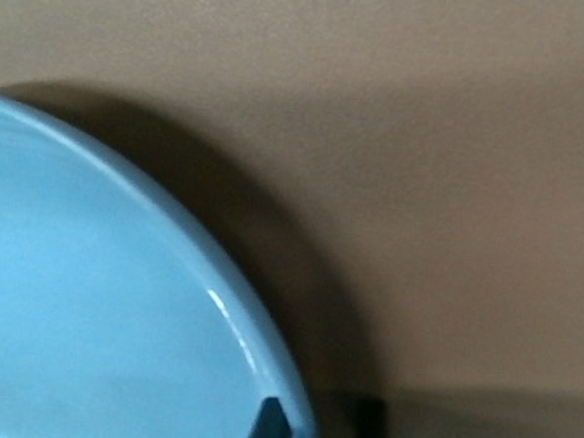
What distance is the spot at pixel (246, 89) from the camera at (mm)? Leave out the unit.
142

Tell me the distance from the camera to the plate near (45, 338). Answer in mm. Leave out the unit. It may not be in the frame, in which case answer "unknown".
191

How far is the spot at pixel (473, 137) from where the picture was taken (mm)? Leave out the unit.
123

